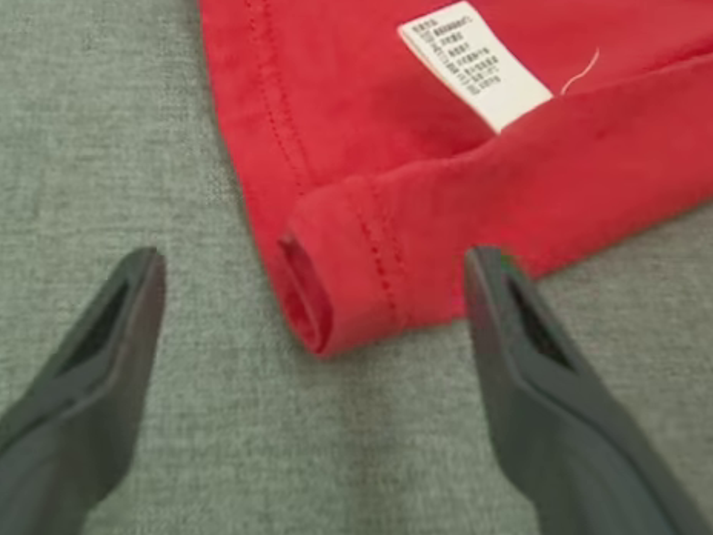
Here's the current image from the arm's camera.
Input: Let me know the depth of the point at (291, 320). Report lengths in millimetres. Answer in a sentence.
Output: Relative to the camera, the point at (291, 320) sits at a depth of 142 mm.
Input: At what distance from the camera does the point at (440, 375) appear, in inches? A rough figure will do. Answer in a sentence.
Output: Looking through the camera, the point at (440, 375) is about 6 in away.
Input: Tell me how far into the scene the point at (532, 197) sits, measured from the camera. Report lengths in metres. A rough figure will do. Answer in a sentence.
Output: The distance between the lens and the point at (532, 197) is 0.16 m.
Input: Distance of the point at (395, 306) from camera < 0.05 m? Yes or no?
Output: No
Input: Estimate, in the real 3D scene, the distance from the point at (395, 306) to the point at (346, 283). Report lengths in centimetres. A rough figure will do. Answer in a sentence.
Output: From the point at (395, 306) to the point at (346, 283) it is 1 cm.
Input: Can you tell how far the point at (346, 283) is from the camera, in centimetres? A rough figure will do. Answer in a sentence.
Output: The distance from the camera to the point at (346, 283) is 13 cm.
